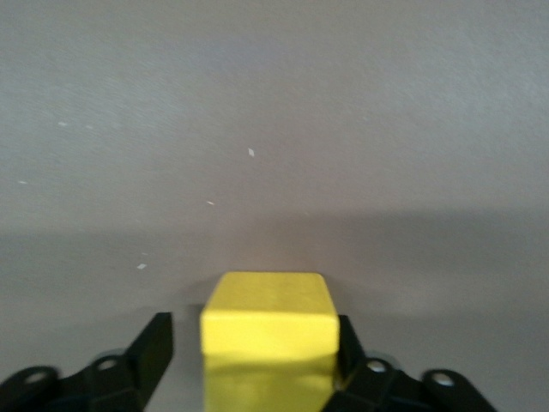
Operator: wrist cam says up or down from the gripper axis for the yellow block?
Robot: Up
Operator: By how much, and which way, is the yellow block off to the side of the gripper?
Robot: Right: 0.8cm
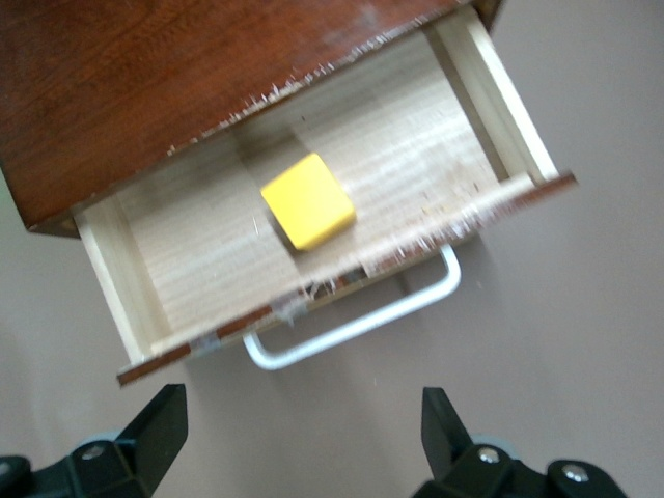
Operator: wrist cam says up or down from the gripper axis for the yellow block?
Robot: Up
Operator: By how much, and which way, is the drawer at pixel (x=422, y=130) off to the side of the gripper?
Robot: Right: 8.3cm
